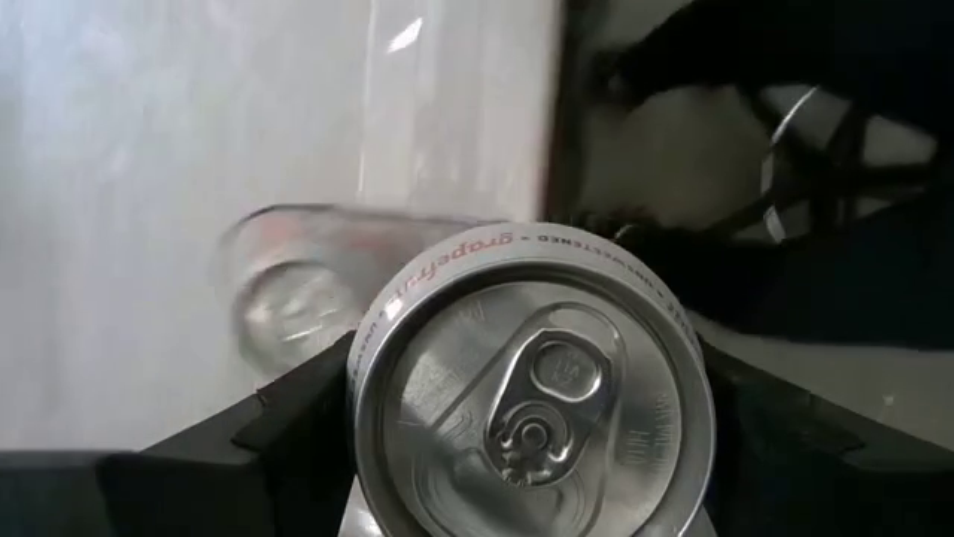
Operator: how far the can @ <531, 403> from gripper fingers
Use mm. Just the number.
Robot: 28
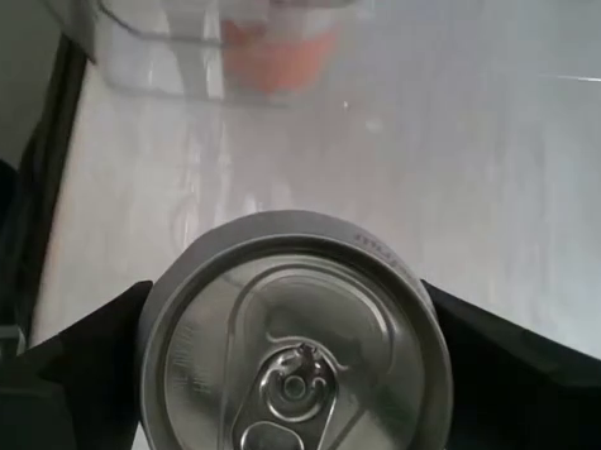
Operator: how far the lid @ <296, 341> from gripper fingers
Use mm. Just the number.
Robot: 31
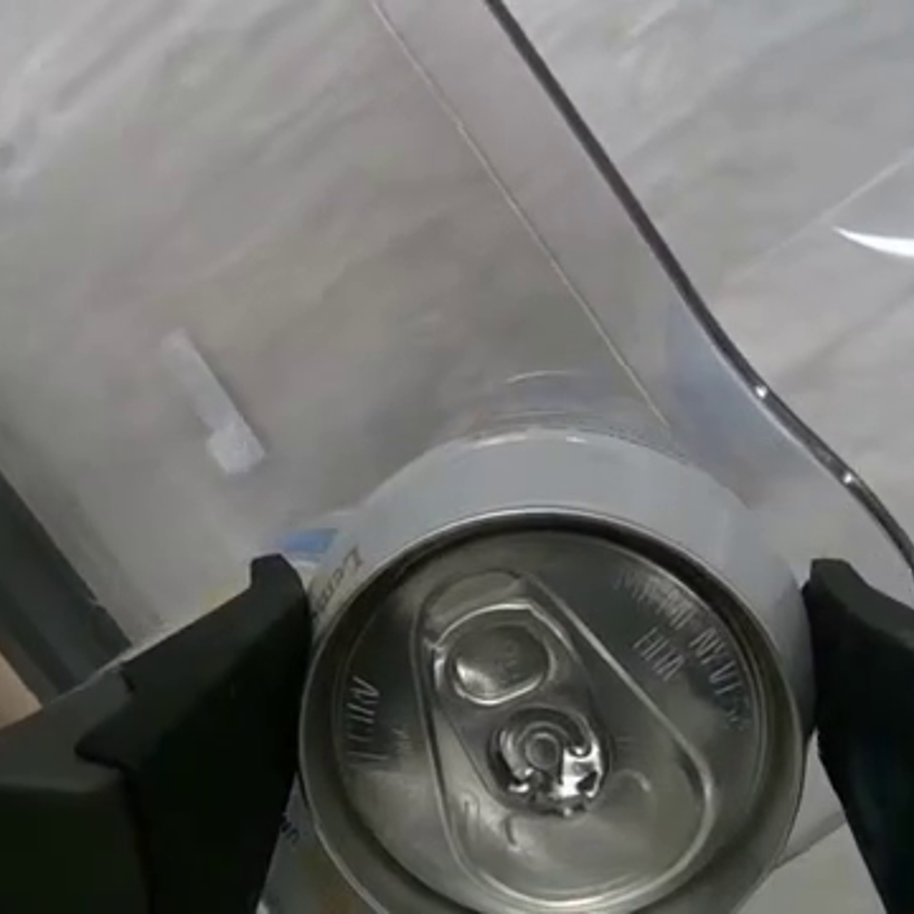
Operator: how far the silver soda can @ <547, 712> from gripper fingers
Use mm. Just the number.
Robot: 16
